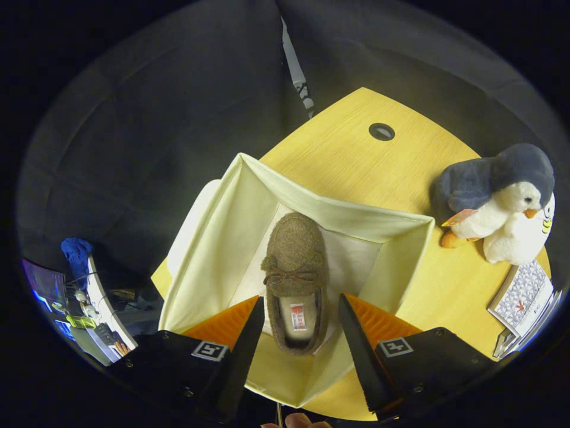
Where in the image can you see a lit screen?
[42, 282]

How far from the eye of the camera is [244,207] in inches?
9.00

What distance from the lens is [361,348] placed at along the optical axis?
0.070 meters

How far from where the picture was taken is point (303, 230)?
255 millimetres

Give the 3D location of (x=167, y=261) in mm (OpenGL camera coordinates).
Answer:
(-278, -124, -387)

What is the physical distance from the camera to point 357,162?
33.8 cm

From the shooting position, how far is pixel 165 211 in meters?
0.765

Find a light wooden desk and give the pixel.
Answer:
[342,154]

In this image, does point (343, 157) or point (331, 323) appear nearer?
point (331, 323)

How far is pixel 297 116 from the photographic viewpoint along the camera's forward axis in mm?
812

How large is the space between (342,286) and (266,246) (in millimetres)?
145

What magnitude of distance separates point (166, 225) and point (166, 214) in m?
0.082

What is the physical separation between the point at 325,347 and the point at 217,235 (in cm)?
25.3

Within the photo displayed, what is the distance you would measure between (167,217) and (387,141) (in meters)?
0.910

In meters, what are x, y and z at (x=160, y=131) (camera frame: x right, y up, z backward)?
(-0.409, 0.308, -0.484)

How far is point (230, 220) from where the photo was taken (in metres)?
0.214

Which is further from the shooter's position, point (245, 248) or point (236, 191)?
point (245, 248)

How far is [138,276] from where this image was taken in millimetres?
929

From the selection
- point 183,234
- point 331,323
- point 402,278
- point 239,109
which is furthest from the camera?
point 239,109
